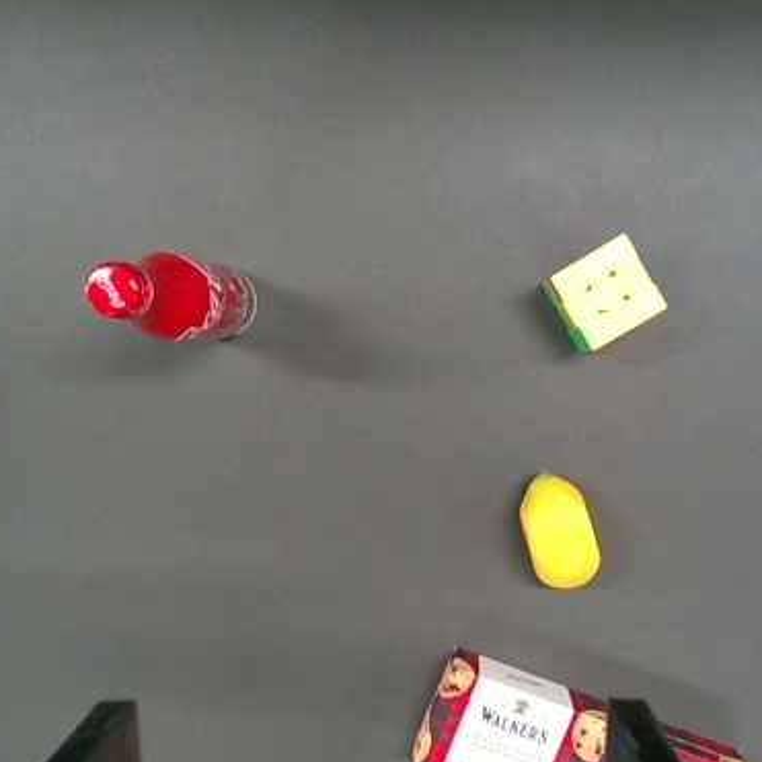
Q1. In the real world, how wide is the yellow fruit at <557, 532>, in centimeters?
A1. 4.5

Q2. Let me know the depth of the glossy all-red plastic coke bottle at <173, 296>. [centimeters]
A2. 43.8

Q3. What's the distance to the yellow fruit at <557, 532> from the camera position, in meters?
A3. 0.544

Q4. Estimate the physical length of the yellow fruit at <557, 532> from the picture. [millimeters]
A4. 82

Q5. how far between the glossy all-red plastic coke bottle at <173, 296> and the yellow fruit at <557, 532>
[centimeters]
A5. 29.2

